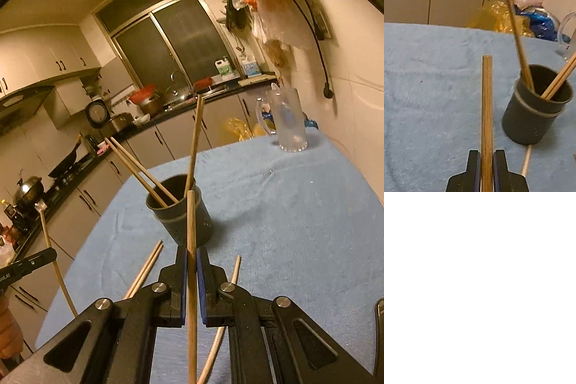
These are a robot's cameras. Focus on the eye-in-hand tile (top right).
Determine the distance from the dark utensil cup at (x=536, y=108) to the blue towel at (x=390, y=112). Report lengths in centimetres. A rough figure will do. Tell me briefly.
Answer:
Between the dark utensil cup at (x=536, y=108) and the blue towel at (x=390, y=112), the distance is 22cm.
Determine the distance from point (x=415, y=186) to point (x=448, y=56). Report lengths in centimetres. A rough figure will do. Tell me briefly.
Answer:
Between point (x=415, y=186) and point (x=448, y=56), the distance is 29cm.
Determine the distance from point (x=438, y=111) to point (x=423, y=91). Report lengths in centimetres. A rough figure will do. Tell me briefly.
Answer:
Between point (x=438, y=111) and point (x=423, y=91), the distance is 5cm.
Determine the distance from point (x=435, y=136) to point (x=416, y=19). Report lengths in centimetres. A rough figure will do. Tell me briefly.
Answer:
Between point (x=435, y=136) and point (x=416, y=19), the distance is 131cm.
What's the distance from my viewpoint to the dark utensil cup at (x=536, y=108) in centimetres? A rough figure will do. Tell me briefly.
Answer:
The camera is separated from the dark utensil cup at (x=536, y=108) by 27cm.
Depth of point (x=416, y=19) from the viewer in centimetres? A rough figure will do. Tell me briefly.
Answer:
The distance from the camera to point (x=416, y=19) is 140cm.
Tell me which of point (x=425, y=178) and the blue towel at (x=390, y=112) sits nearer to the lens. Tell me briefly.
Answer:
Out of point (x=425, y=178) and the blue towel at (x=390, y=112), closest to the camera is point (x=425, y=178).
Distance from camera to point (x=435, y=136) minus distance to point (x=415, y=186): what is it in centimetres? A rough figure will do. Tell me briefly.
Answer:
Relative to the camera, point (x=435, y=136) is deeper than point (x=415, y=186) by 6cm.
